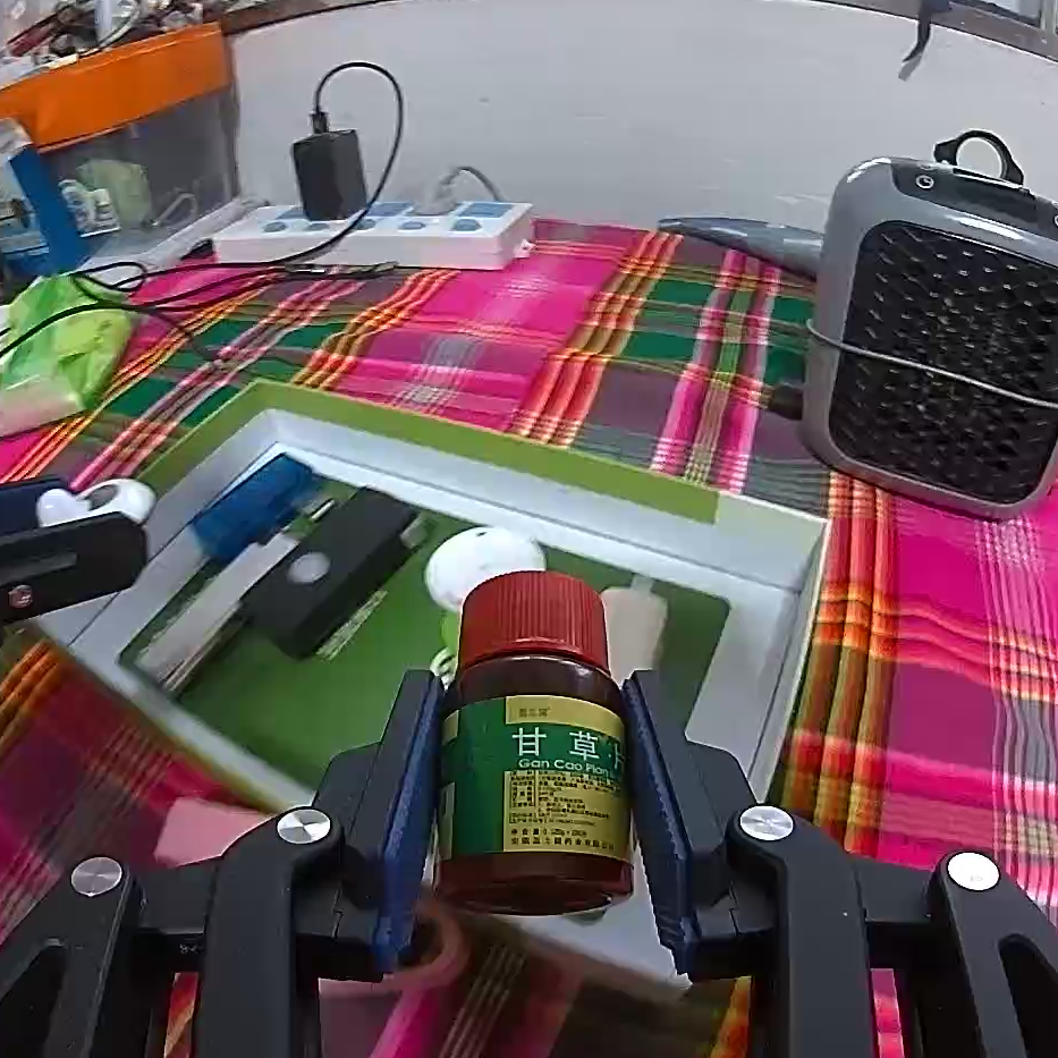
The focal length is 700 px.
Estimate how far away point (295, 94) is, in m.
0.616
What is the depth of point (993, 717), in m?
0.184
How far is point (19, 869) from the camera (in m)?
0.160
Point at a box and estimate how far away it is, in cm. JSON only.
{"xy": [753, 557], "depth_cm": 22.7}
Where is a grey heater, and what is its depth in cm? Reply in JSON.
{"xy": [967, 296], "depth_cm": 19.8}
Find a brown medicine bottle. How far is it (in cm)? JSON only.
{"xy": [532, 828], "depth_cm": 9.3}
